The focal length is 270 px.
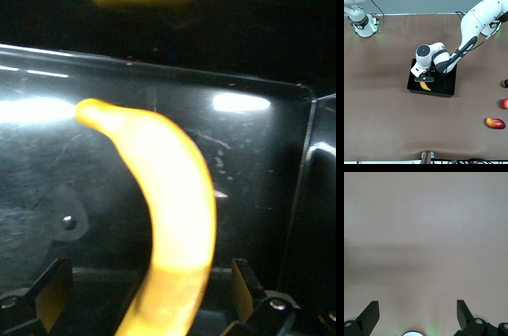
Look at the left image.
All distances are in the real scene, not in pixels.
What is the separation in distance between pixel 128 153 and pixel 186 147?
3.1 cm

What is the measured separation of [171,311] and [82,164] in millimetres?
103

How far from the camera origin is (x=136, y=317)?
148 millimetres

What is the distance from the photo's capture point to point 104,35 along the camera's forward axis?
0.465 ft

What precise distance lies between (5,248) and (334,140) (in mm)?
220

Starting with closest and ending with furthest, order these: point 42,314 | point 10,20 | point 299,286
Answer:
point 42,314 → point 10,20 → point 299,286

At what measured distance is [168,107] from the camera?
173 millimetres

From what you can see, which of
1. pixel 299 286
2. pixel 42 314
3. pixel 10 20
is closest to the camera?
pixel 42 314

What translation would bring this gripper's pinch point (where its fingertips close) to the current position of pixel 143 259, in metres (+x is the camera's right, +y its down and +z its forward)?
(-0.007, -0.002, 0.021)

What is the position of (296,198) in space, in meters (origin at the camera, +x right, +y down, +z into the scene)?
(0.086, 0.020, 0.179)

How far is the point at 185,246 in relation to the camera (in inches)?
5.33

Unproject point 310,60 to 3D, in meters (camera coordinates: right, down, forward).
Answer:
(0.074, -0.056, 0.140)

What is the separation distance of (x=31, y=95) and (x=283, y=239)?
19.0 cm

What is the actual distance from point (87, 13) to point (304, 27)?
93mm

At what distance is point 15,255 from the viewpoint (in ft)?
0.60

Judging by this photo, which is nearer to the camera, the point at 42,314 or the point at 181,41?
the point at 42,314

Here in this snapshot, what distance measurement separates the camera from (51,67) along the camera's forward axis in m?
0.17

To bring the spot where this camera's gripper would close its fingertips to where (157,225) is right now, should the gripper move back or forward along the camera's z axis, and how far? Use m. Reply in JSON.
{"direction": "back", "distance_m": 0.023}

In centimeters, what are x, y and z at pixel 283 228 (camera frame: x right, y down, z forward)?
(7.8, 4.1, 18.3)

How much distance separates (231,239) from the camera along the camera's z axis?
0.18m

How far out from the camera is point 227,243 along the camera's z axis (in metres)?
0.18

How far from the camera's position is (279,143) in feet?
0.58

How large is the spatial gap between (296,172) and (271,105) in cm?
4.8

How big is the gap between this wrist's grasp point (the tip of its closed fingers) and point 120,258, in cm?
3.1

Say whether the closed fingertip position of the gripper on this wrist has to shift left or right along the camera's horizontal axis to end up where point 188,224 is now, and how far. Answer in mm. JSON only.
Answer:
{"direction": "right", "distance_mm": 20}

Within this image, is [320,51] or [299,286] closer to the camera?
[320,51]

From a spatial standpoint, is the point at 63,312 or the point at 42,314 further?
the point at 63,312
